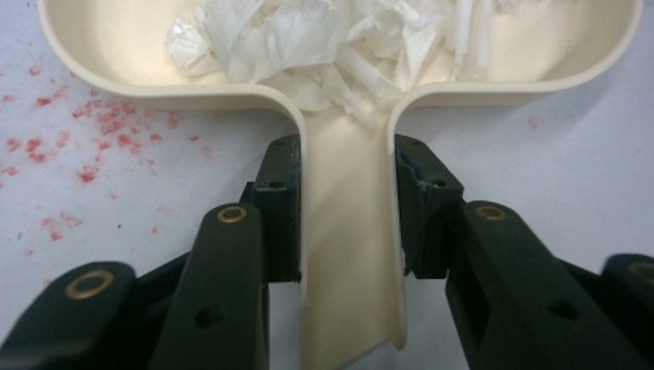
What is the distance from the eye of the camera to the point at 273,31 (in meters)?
0.095

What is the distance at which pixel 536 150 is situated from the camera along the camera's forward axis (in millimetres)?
112

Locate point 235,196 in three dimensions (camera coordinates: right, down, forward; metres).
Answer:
(-0.030, 0.004, 0.111)

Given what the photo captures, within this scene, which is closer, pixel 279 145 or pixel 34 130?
pixel 279 145

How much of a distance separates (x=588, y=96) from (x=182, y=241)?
0.478ft

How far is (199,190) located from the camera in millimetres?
111

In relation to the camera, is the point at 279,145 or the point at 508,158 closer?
the point at 279,145

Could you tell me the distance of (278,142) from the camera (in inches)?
3.61

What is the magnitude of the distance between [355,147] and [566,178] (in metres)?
0.072

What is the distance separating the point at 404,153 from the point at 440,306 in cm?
5.3

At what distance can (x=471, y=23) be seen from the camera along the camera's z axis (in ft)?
0.332

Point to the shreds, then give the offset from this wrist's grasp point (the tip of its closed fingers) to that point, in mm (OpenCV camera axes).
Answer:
[309,37], offset (-10, -37, -13)

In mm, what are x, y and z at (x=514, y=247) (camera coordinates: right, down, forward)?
(33, 11, 58)

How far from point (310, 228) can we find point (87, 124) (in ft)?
0.281

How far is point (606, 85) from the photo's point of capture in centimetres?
11.4

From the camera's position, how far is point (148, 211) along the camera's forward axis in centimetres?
11.1

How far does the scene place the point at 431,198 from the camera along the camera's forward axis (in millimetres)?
71
